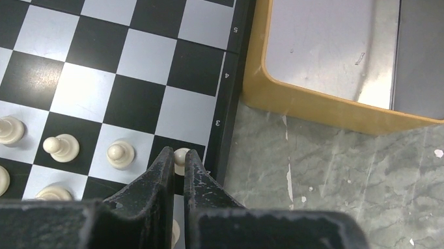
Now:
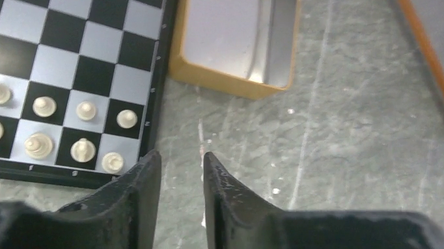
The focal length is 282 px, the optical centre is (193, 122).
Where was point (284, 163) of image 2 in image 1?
[433, 240]
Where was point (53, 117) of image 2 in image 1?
[76, 164]
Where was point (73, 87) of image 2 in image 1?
[106, 120]
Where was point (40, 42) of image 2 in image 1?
[67, 60]
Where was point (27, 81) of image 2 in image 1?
[46, 113]
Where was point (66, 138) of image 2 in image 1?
[91, 194]
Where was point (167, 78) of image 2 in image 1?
[240, 104]
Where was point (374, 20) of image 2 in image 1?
out of view
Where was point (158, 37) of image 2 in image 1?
[227, 46]
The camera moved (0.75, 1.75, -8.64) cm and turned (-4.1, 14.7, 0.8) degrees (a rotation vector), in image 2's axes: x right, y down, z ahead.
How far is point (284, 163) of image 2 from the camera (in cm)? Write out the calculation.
In image 1: (433, 240)
Lens distortion: small
Without the rotation = (433, 240) rotated by (4.1, -14.7, -0.8) degrees = (326, 199)
Disparity in x = 326 − 284 = 42 px
Pixels from centre = 326 − 193 = 133 px
Depth = (focal length × move right − pixels from centre × move ahead) / disparity = (282 × 0.75 − 133 × (-8.64)) / 42 = (211.5 − (-1149.12)) / 42 = 1360.62 / 42 = 32.4 cm
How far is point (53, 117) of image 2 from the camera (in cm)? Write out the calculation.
In image 1: (76, 164)
Lens distortion: small
Without the rotation = (76, 164) rotated by (4.1, -14.7, -0.8) degrees = (-19, 151)
Disparity in x = -19 − 53 = -72 px
Pixels from centre = -19 − 193 = -212 px
Depth = (focal length × move right − pixels from centre × move ahead) / disparity = (282 × 0.75 − (-212) × (-8.64)) / (-72) = (211.5 − 1831.68) / (-72) = -1620.18 / (-72) = 22.5 cm
